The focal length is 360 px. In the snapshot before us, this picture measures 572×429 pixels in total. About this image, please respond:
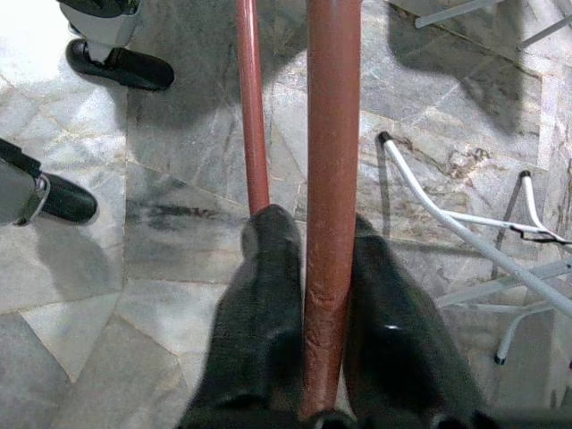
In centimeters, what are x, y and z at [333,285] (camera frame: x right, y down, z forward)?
(0.9, 1.4, 6.9)

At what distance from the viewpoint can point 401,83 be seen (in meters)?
0.967

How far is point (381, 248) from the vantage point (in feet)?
0.239

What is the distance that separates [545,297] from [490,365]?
0.620 meters

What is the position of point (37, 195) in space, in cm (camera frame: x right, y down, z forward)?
(-28.4, -1.9, 41.7)

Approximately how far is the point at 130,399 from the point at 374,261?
2.760ft

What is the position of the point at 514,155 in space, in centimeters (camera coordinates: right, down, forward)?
(71.0, -17.5, 111.9)

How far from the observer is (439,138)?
1013 millimetres

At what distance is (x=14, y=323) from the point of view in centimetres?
67.5

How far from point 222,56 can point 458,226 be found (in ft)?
2.037

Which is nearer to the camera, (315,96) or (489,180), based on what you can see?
(315,96)

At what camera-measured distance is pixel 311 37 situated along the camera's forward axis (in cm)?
6.6

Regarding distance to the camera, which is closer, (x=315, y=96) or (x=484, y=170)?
(x=315, y=96)

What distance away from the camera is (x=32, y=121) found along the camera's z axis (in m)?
0.667

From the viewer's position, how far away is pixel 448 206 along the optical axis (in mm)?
1028

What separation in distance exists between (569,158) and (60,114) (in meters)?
1.477

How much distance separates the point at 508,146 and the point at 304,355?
126.8 centimetres

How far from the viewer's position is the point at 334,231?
67 millimetres

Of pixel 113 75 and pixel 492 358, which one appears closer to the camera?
pixel 113 75

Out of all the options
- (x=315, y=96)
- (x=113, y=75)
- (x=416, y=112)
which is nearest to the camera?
(x=315, y=96)

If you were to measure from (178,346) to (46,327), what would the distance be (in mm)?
251

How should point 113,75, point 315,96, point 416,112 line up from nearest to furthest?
point 315,96 → point 113,75 → point 416,112

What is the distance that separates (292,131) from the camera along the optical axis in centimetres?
85.0
